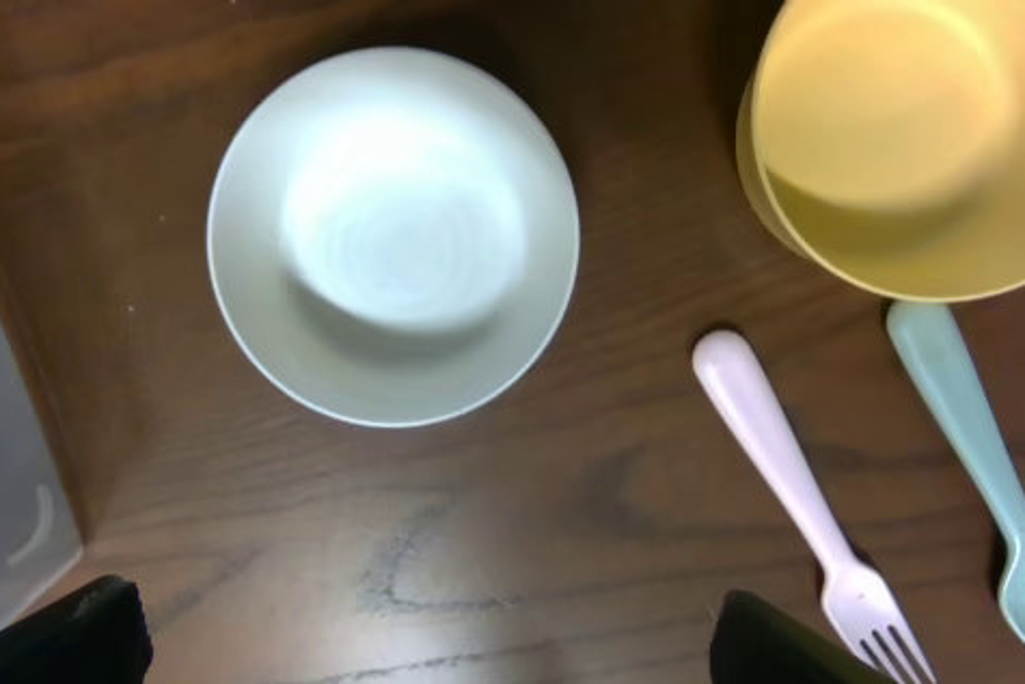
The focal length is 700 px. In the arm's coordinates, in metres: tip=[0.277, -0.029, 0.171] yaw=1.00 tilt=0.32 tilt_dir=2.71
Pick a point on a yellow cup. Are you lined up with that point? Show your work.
Yellow cup: at (926, 121)
Where the gripper would land: (443, 423)
Error right in the picture ≈ 0.174 m
Error up in the picture ≈ 0.113 m
Picture right, in the arm's axes = (cos(yaw), sin(yaw)) = (cos(1.00), sin(1.00)) = (0.540, 0.841)
Picture up, in the arm's axes = (-sin(yaw), cos(yaw)) = (-0.841, 0.540)
Move = error right * picture right + error up * picture up = 0.174 * (0.540, 0.841) + 0.113 * (-0.841, 0.540) = (-0.001, 0.207) m
Goal = tip + move = (0.277, -0.029) + (-0.001, 0.207) = (0.276, 0.178) m
Length of the move = sqrt((-0.001)^2 + 0.207^2) = 0.207 m
Lined up (within 0.02 m)? 0.207 >= 0.02, so no
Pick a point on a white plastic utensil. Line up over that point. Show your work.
White plastic utensil: at (864, 613)
Where the gripper would land: (443, 423)
Error right in the picture ≈ 0.168 m
Error up in the picture ≈ -0.075 m
Picture right, in the arm's axes = (cos(yaw), sin(yaw)) = (cos(1.00), sin(1.00)) = (0.540, 0.841)
Picture up, in the arm's axes = (-sin(yaw), cos(yaw)) = (-0.841, 0.540)
Move = error right * picture right + error up * picture up = 0.168 * (0.540, 0.841) + (-0.075) * (-0.841, 0.540) = (0.154, 0.101) m
Goal = tip + move = (0.277, -0.029) + (0.154, 0.101) = (0.431, 0.072) m
Length of the move = sqrt(0.154^2 + 0.101^2) = 0.184 m
Lined up to begin with (within 0.02 m)? 0.184 >= 0.02, so no
